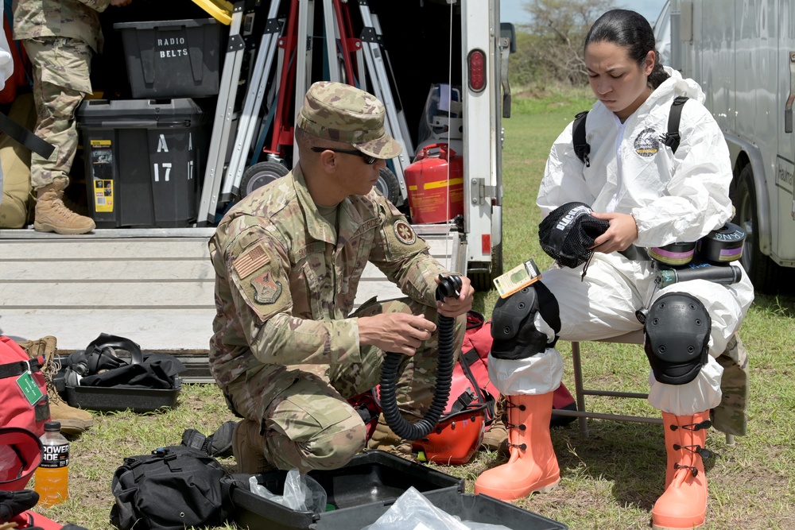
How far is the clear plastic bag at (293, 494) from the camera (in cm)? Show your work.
Opposite edges: (249, 478), (325, 509)
True size ≈ 26.2 cm
Apparent size = sqrt((325 - 249)^2 + (509 - 478)^2) = 82 px
Focal length ≈ 950 px
Distance from the camera = focal length * true size / apparent size = 950 * 26.2 / 82 = 303.5 cm
